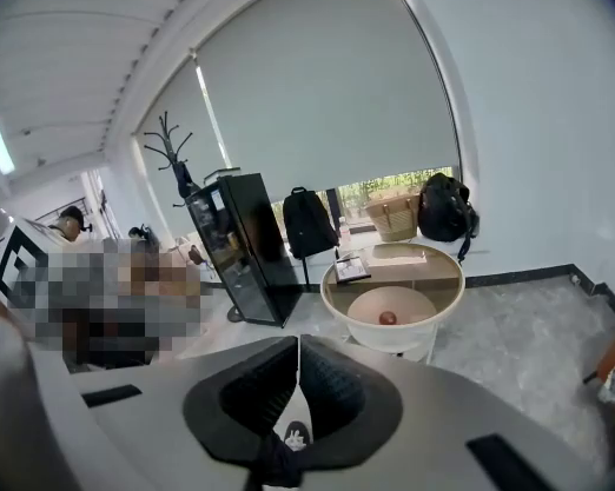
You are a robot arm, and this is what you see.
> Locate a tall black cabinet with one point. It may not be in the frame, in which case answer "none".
<243, 244>
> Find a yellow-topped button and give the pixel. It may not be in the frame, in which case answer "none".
none
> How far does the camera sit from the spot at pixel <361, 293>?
Roughly 78.9 cm
